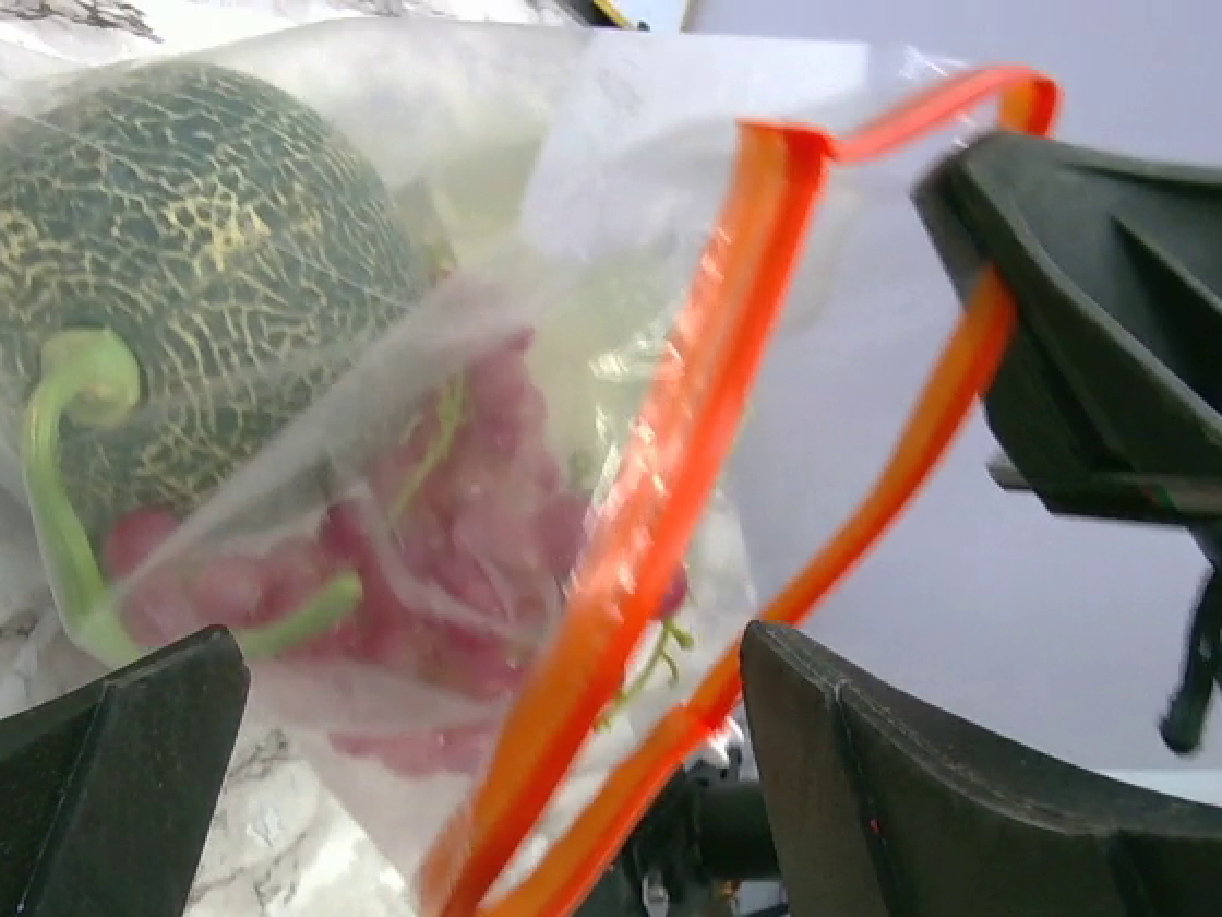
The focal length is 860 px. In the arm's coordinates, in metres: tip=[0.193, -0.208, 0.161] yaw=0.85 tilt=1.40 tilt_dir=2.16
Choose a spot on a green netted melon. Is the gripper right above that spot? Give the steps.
Green netted melon: pixel (186, 212)
Going straight down, the gripper lands at: (30, 727)
Gap right in the picture ≈ -0.037 m (as if seen from straight overhead; perspective puts the point's pixel right of the landing spot)
Gap up in the picture ≈ 0.097 m
Picture right, in the arm's axes = (cos(yaw), sin(yaw)) = (cos(0.85), sin(0.85)) = (0.660, 0.751)
Picture up, in the arm's axes = (-sin(yaw), cos(yaw)) = (-0.751, 0.660)
Move = gap right · picture right + gap up · picture up = -0.037 · (0.660, 0.751) + 0.097 · (-0.751, 0.660) = (-0.097, 0.036) m
New position = tip + move = (0.193, -0.208) + (-0.097, 0.036) = (0.096, -0.172) m
Distance to move = √((-0.097)² + 0.036²) = 0.103 m
Lined up (within 0.02 m)? 0.103 ≥ 0.02, so no
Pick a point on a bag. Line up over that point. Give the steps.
Bag: pixel (352, 337)
Going straight down, the gripper lands at: (30, 727)
Gap right in the picture ≈ -0.002 m
Gap up in the picture ≈ 0.078 m
Picture right, in the arm's axes = (cos(yaw), sin(yaw)) = (cos(0.85), sin(0.85)) = (0.660, 0.751)
Picture up, in the arm's axes = (-sin(yaw), cos(yaw)) = (-0.751, 0.660)
Move = gap right · picture right + gap up · picture up = -0.002 · (0.660, 0.751) + 0.078 · (-0.751, 0.660) = (-0.060, 0.050) m
New position = tip + move = (0.193, -0.208) + (-0.060, 0.050) = (0.133, -0.158) m
Distance to move = √((-0.060)² + 0.050²) = 0.078 m
Lined up before the move (within 0.02 m)? 0.078 ≥ 0.02, so no
